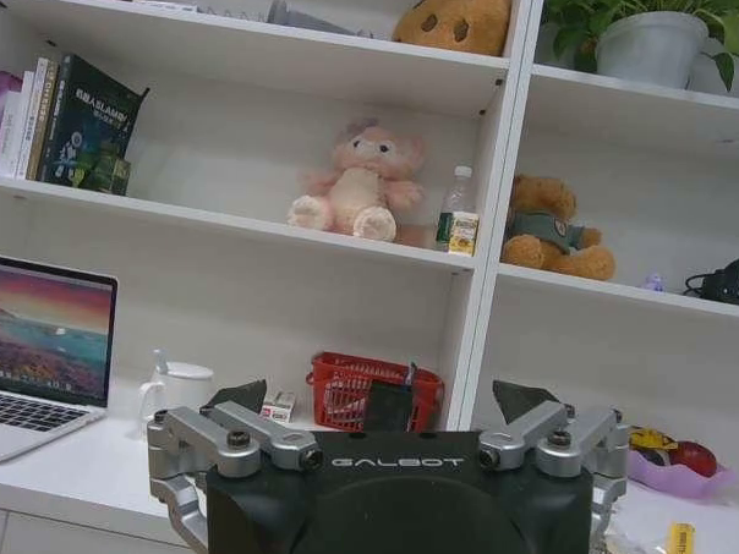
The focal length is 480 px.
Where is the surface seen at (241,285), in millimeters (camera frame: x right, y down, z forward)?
(-282, 19, 1050)

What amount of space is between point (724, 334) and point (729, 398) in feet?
0.446

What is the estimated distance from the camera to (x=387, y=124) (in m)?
1.060

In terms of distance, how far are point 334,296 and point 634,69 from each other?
70.8 centimetres

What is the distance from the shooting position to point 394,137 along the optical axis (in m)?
0.973

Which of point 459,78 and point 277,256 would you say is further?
point 277,256

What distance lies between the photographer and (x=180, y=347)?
1.047 meters

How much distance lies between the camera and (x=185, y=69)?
103.9 cm

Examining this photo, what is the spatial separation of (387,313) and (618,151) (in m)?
0.616

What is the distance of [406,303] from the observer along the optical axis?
104.6 cm

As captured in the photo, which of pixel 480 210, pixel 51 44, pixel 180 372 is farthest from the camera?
pixel 51 44

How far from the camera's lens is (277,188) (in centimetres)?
105.6

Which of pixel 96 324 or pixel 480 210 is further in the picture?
pixel 480 210

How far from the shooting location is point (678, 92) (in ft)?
2.686

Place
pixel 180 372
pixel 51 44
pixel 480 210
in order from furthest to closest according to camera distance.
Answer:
1. pixel 51 44
2. pixel 480 210
3. pixel 180 372

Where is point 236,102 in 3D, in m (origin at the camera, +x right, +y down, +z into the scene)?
(-0.297, -0.392, 1.065)

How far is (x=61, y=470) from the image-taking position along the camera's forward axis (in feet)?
1.695

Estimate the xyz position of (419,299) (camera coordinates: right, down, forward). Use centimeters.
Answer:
(10.8, 4.9, 104.6)

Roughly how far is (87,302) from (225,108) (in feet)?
1.882

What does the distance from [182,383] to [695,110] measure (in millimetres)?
963

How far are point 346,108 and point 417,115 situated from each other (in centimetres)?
15.8

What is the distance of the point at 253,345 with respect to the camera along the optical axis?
3.432 ft
